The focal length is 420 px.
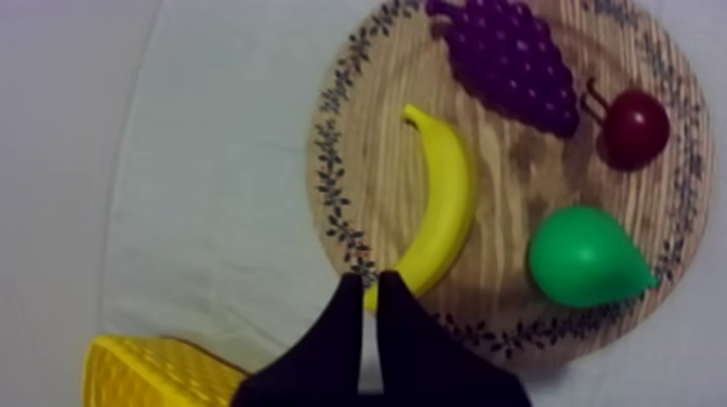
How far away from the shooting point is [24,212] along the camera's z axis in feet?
1.222

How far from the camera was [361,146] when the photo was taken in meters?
0.344

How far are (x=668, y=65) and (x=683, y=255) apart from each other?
14.5 centimetres

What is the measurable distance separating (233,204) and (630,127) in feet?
1.153

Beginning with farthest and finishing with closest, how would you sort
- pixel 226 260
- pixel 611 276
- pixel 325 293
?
pixel 226 260
pixel 325 293
pixel 611 276

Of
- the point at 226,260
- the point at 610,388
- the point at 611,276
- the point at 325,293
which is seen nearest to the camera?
the point at 611,276

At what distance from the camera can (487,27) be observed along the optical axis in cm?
26.9

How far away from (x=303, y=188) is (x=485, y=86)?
0.179m

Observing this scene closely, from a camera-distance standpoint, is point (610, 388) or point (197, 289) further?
point (197, 289)

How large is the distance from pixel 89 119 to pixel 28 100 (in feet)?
0.304

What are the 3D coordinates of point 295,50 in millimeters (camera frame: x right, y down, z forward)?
(-66, -152, 386)

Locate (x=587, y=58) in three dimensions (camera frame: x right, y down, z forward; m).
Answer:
(0.178, -0.117, 0.282)

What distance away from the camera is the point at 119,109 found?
47.2 cm

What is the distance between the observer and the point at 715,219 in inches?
9.23

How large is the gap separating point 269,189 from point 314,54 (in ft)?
0.443

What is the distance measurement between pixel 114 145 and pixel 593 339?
57.0 centimetres

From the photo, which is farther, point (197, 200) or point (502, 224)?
point (197, 200)

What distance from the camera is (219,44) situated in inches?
16.70

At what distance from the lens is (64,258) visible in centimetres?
43.5

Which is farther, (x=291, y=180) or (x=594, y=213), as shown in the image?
(x=291, y=180)

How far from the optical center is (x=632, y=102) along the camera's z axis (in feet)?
0.761

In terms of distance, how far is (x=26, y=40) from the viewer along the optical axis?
32.4cm

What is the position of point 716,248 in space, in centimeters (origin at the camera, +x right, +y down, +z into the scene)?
(26.9, 3.2, 23.3)
